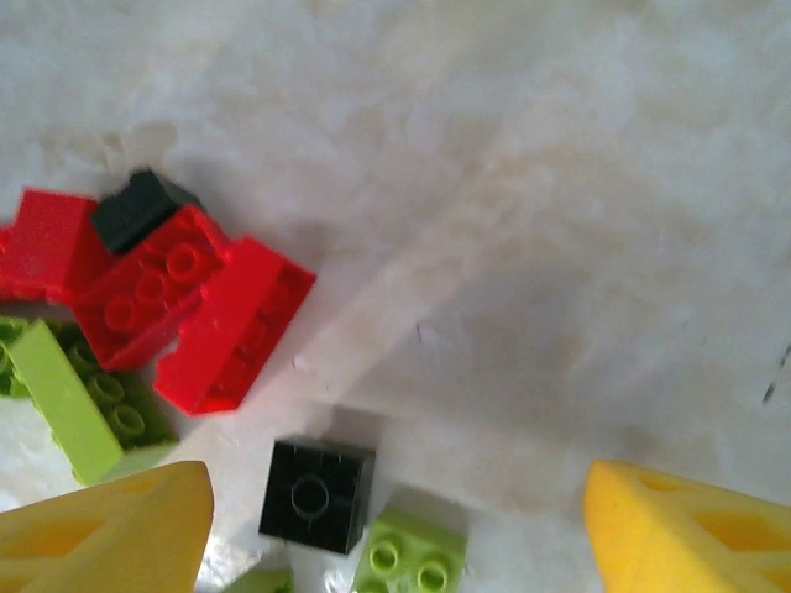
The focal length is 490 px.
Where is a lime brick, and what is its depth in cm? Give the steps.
Position in the image: (408, 559)
Endpoints: (365, 550), (465, 550)
Span in pixels = 465 - 365 = 100 px
Actual span: about 3.2 cm
Depth = focal length * actual span / span in pixels = 490 * 3.2 / 100 = 15.7 cm
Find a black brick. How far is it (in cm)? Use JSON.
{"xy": [317, 494], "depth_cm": 16.1}
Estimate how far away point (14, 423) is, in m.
0.213
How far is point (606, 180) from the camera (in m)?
0.180
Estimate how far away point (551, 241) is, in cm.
18.0
